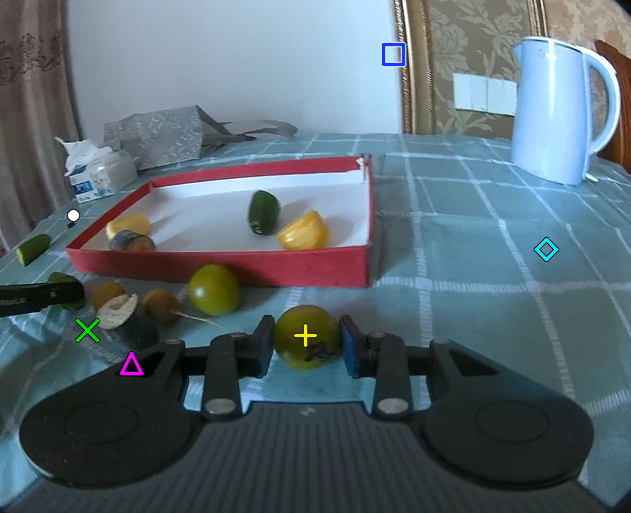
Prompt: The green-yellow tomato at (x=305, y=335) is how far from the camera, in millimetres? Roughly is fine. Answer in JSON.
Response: {"result_mm": 122}

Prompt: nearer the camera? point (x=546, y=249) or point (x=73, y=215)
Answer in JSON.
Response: {"result": "point (x=546, y=249)"}

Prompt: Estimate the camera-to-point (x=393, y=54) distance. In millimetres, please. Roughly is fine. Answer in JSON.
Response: {"result_mm": 613}

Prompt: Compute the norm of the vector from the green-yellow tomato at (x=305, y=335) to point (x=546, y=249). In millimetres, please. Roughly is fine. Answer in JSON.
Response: {"result_mm": 238}

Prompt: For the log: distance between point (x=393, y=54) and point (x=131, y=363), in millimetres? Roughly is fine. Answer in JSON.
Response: {"result_mm": 812}

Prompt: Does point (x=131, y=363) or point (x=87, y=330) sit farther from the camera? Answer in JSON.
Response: {"result": "point (x=87, y=330)"}

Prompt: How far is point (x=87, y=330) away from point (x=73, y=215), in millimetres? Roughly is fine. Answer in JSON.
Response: {"result_mm": 400}

